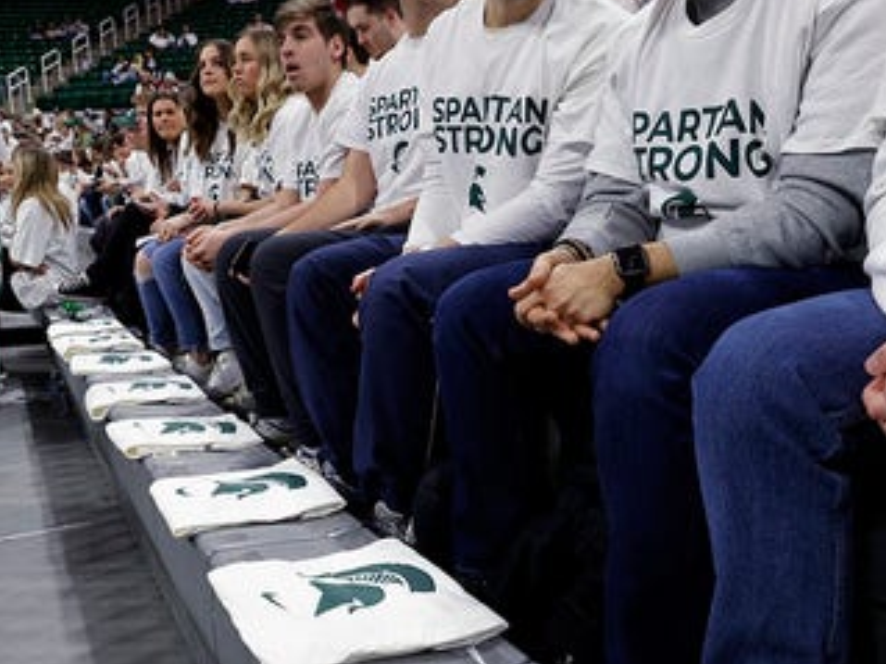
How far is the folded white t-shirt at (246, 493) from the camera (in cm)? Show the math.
Edges: (158, 510), (332, 485)
Real size ≈ 29.8 cm
Size in pixels = √((332 − 158)² + (510 − 485)²) = 176 px
Focal length ≈ 980 px
Depth = focal length × real size / size in pixels = 980 × 29.8 / 176 = 165.9 cm
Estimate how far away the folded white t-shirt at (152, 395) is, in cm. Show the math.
Edges: (84, 410), (198, 385)
Real size ≈ 30.0 cm
Size in pixels = √((198 − 84)² + (410 − 385)²) = 117 px
Depth = focal length × real size / size in pixels = 980 × 30.0 / 117 = 251.3 cm
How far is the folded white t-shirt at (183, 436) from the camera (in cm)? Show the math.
Edges: (110, 441), (256, 432)
Real size ≈ 31.5 cm
Size in pixels = √((256 − 110)² + (441 − 432)²) = 146 px
Depth = focal length × real size / size in pixels = 980 × 31.5 / 146 = 211.4 cm
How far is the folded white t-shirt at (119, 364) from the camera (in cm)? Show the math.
Edges: (68, 366), (170, 360)
Real size ≈ 31.3 cm
Size in pixels = √((170 − 68)² + (366 − 360)²) = 102 px
Depth = focal length × real size / size in pixels = 980 × 31.3 / 102 = 300.7 cm
